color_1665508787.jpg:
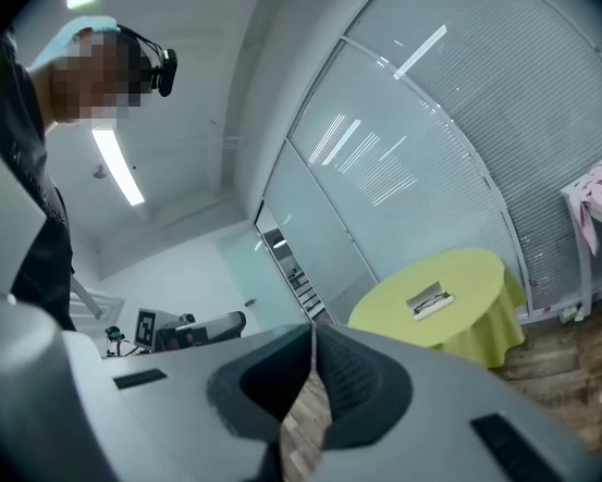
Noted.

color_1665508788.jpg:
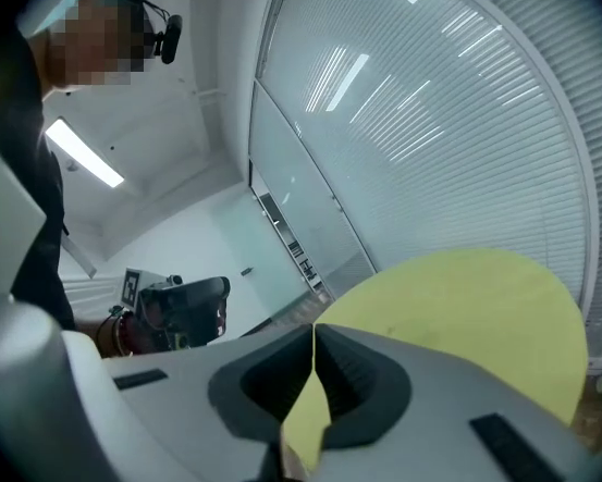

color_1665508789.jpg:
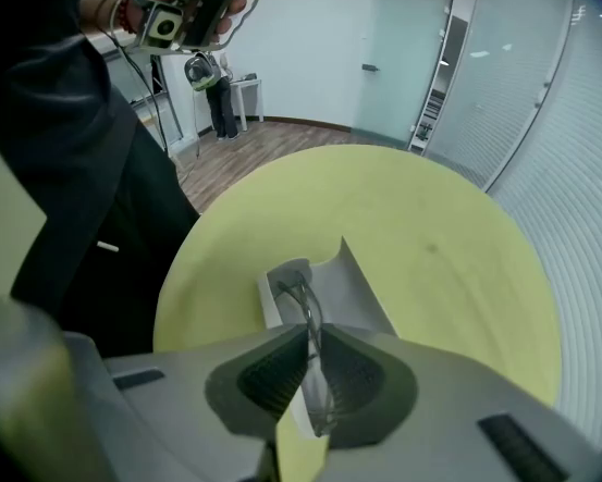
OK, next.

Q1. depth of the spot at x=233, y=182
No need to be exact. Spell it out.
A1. one hundred thirty-eight centimetres

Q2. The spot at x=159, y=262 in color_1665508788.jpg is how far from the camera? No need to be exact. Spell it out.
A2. two hundred twenty-two centimetres

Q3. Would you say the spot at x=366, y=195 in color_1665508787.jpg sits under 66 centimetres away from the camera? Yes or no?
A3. no

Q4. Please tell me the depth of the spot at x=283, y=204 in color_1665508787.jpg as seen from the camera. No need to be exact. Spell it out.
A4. two hundred ten centimetres

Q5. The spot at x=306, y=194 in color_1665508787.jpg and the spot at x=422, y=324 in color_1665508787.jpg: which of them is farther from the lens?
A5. the spot at x=306, y=194 in color_1665508787.jpg

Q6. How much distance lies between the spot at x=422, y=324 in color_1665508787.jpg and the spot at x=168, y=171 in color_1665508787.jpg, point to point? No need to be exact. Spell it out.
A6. three hundred forty-eight centimetres

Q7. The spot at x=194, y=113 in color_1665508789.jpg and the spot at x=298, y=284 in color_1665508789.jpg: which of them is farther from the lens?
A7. the spot at x=194, y=113 in color_1665508789.jpg

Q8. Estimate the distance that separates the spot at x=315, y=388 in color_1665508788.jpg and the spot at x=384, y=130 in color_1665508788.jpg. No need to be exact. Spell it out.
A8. ninety centimetres

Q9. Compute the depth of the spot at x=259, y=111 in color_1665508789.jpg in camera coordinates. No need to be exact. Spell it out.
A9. two hundred twenty-one centimetres

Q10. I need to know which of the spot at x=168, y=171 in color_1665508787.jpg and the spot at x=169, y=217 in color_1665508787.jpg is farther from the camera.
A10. the spot at x=169, y=217 in color_1665508787.jpg

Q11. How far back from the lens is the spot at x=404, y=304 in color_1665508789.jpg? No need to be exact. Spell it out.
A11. seventeen centimetres

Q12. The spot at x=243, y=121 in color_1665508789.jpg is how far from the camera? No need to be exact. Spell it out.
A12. two hundred ten centimetres

